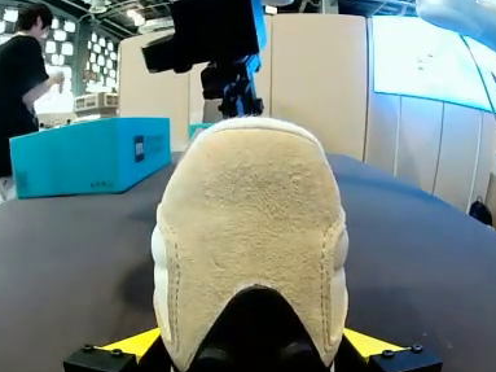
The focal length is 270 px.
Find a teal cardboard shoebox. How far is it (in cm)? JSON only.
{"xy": [105, 156], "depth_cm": 43.2}
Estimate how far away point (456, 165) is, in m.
2.074
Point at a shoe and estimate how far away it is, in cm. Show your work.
Pixel: (249, 215)
Endpoints: (151, 247), (347, 238)
Size in the image = sqrt((347 - 151)**2 + (247 - 238)**2) = 196 px
True size ~ 6.3 cm
Distance = focal length * true size / size in the image = 270 * 6.3 / 196 = 8.7 cm
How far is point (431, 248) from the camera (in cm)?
27.0
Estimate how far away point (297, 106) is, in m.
2.102
